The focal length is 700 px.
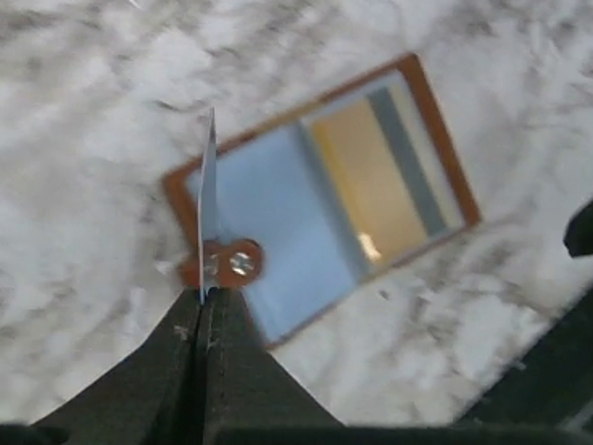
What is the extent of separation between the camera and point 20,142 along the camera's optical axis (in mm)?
301

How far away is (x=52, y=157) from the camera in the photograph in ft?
1.010

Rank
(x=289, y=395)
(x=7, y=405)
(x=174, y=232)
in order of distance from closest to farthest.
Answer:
(x=289, y=395), (x=7, y=405), (x=174, y=232)

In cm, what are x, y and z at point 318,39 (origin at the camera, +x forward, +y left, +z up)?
(38.4, -1.1, 10.0)

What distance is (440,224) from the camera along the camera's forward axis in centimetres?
39.0

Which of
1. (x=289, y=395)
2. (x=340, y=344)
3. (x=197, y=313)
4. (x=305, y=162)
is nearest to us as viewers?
(x=289, y=395)

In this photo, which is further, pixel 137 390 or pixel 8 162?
pixel 8 162

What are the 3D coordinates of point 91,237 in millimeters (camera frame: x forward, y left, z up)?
(316, 95, -7)

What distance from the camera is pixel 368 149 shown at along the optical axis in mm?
374

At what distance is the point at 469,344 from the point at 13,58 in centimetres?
30.4

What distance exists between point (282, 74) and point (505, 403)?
24.7cm

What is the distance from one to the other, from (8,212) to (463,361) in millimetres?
277

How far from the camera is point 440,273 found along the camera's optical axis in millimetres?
423

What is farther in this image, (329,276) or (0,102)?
(329,276)

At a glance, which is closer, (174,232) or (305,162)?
(174,232)

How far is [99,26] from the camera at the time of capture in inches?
12.65

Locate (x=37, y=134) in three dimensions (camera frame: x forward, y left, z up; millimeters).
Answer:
(305, 116, 39)

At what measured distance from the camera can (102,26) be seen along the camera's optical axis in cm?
32.2

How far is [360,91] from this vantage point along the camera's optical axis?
0.369 m

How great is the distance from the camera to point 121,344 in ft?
1.056

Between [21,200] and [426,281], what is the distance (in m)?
0.233

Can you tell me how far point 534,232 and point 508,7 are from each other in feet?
0.482

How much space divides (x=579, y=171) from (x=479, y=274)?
11.5 centimetres
